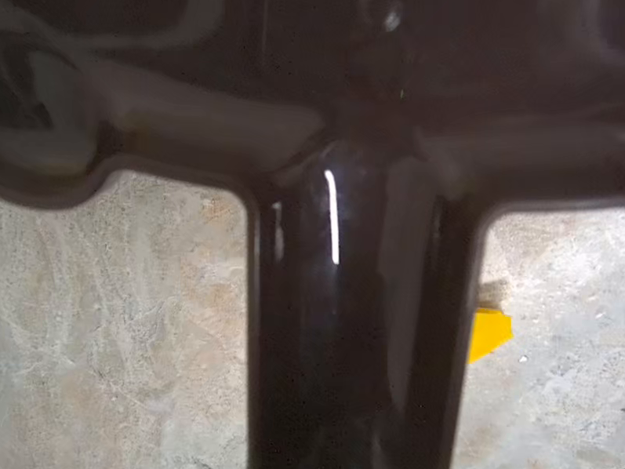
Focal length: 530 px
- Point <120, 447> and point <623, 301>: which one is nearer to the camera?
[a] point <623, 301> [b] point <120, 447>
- a
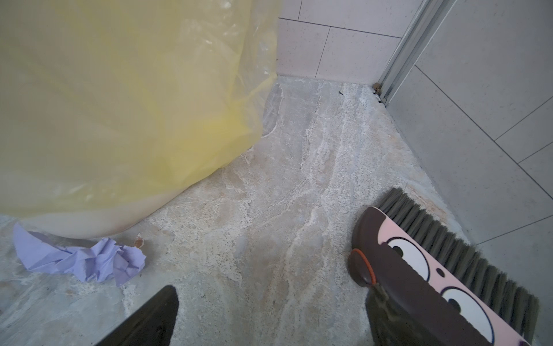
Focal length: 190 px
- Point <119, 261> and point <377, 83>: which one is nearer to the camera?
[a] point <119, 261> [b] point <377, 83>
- a
